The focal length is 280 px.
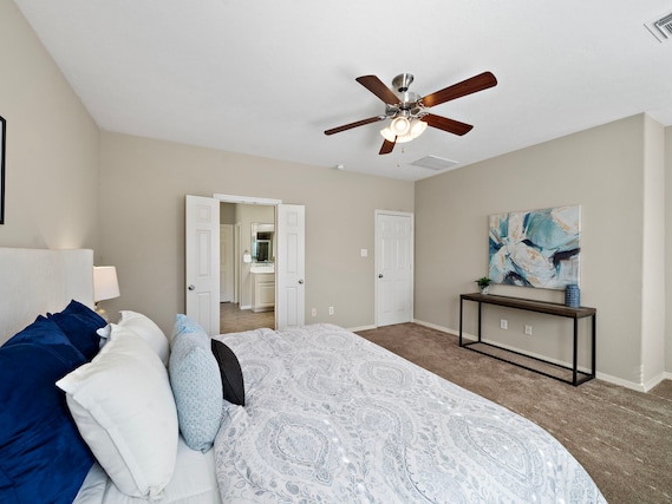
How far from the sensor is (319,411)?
4.17 ft

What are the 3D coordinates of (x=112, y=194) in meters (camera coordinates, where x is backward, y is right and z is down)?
(-2.98, -2.52, -0.65)

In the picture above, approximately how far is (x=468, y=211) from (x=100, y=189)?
4804 millimetres

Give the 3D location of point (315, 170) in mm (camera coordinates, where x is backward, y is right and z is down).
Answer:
(-4308, -335, -1258)

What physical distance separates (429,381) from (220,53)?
2.46m

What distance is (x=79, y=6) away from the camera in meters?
1.45

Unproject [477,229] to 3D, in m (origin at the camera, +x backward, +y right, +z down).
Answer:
(-4.24, 2.05, -0.33)

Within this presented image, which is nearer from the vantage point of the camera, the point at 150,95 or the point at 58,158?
the point at 58,158

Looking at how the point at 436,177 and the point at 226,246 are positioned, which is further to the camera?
the point at 226,246

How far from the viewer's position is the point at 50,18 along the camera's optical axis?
1508 millimetres

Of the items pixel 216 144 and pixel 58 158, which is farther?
pixel 216 144

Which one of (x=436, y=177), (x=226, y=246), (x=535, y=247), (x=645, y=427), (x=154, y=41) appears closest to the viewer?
(x=154, y=41)

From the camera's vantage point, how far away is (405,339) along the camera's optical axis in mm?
4233

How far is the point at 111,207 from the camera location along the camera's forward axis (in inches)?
117

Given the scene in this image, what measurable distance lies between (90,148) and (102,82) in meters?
0.82

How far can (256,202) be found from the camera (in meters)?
3.81

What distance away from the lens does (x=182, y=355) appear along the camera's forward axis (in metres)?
1.19

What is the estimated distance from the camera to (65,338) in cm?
101

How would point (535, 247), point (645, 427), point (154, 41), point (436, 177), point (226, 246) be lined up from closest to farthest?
point (154, 41), point (645, 427), point (535, 247), point (436, 177), point (226, 246)

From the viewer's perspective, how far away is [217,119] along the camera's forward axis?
9.05 ft

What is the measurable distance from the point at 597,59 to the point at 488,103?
2.27ft

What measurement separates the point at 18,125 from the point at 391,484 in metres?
2.40

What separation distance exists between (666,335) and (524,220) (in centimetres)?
174
